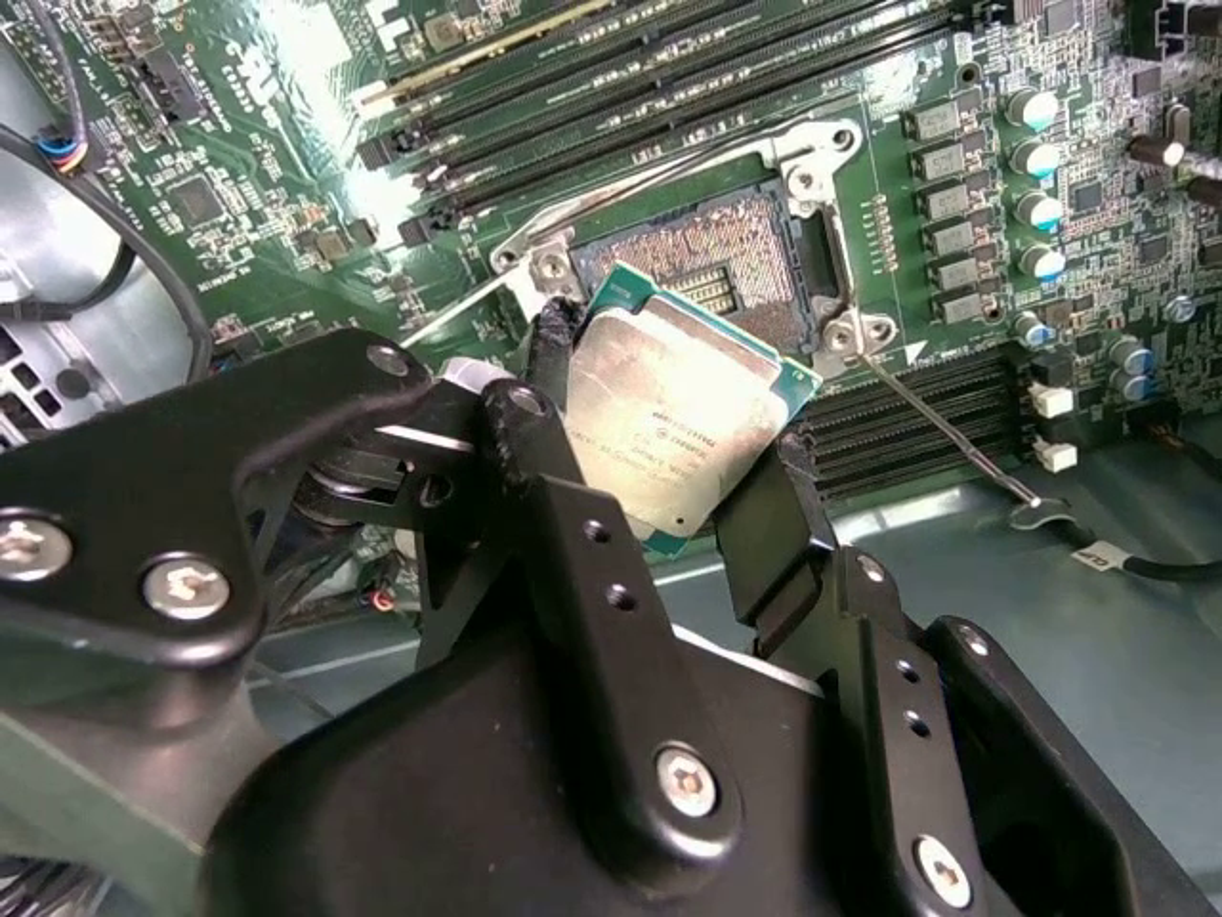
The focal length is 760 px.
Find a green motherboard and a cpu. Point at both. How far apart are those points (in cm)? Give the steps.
Green motherboard: at (289, 115), depth ≈ 19.2 cm
Cpu: at (678, 409), depth ≈ 14.5 cm
Gap in the image plane ≈ 12.4 cm
Depth gap = 19.2 - 14.5 = 4.7 cm
Straight-line distance = √(gap in the image plane² + depth gap²) = √(12.4² + 4.7²) = 13.3 cm
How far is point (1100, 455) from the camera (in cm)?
23.8
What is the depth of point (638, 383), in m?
0.144
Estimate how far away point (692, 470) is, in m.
0.149
